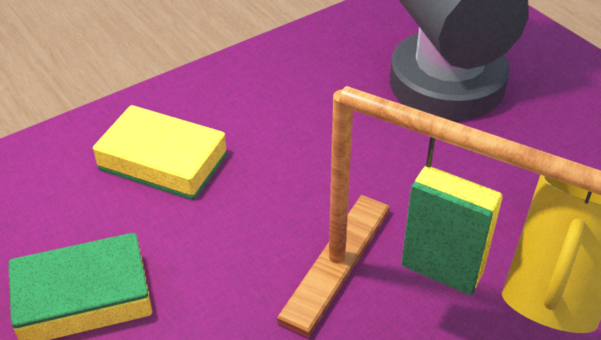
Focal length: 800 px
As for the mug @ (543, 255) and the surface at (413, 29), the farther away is the surface at (413, 29).
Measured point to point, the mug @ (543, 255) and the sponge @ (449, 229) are 0.07m apart.
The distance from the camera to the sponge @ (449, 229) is 0.57m.
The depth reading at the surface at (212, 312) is 0.68m.
